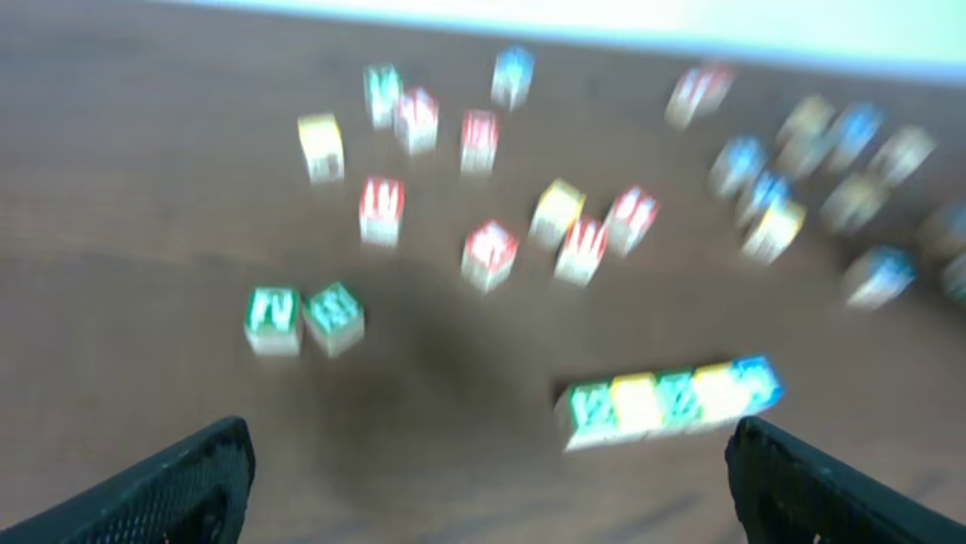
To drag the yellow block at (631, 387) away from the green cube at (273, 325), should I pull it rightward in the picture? yes
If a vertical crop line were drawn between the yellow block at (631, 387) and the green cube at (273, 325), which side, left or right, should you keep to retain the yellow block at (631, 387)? right
